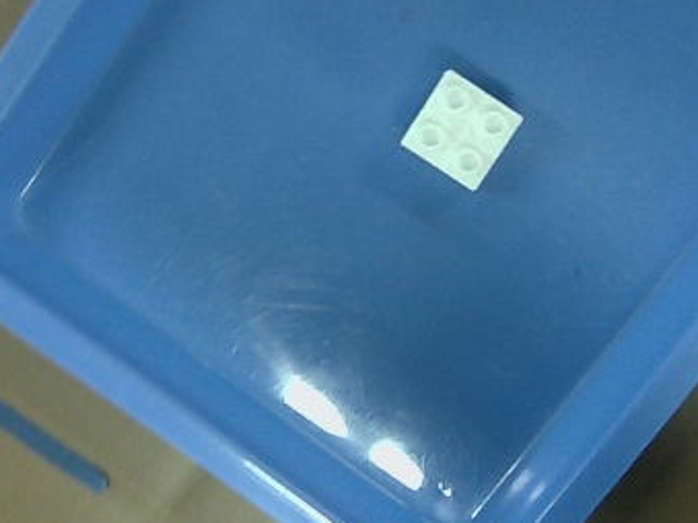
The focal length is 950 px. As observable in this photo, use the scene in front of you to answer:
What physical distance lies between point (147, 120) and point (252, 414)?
5.08 inches

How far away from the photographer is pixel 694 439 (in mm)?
407

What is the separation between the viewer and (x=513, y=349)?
398 millimetres

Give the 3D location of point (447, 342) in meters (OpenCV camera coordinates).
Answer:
(0.041, 0.034, 0.399)

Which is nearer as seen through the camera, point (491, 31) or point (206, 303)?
point (491, 31)

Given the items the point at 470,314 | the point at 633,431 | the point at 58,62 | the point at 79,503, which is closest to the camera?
the point at 633,431

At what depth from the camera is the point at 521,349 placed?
39.8 centimetres

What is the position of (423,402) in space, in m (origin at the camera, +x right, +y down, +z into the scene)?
(0.031, 0.059, 0.404)

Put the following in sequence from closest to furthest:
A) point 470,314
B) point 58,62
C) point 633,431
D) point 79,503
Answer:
1. point 633,431
2. point 58,62
3. point 470,314
4. point 79,503

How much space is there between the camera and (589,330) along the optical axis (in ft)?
1.301

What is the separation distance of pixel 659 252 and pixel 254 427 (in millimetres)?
181

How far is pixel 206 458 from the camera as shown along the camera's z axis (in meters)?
0.344

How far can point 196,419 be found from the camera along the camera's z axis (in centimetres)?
34.5

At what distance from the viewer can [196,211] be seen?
1.301 feet

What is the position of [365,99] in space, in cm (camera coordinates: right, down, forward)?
(0.7, -6.5, 38.1)

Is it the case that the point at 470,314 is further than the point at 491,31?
Yes

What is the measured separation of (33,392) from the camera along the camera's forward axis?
42.8 centimetres

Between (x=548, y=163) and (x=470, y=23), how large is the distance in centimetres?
6.4

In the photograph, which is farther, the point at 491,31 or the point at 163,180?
the point at 163,180

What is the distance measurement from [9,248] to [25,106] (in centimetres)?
6.0

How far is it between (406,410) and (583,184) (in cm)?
12.0

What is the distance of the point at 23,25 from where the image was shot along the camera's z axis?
0.342 metres

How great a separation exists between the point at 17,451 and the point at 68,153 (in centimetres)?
13.8
